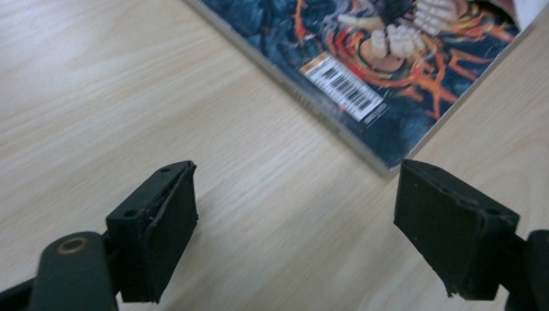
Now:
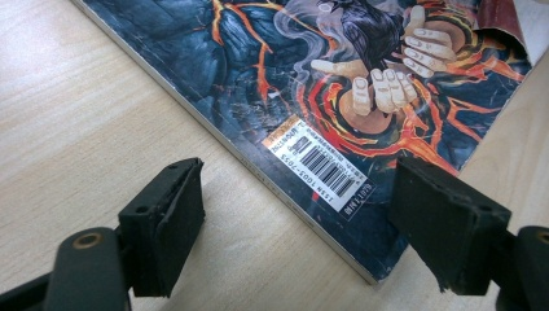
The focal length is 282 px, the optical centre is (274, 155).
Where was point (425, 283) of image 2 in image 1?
hidden
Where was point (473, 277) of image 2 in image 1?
on the gripper
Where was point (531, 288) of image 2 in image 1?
on the gripper
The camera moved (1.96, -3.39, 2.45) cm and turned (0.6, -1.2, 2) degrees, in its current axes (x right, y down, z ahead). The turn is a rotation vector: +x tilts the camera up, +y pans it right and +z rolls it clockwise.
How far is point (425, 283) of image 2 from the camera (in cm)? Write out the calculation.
In image 1: hidden, so can't triangulate
Depth by eye ≈ 10.1 cm
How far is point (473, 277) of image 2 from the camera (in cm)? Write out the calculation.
In image 1: it moves with the camera, so can't triangulate
Depth by eye ≈ 6.3 cm
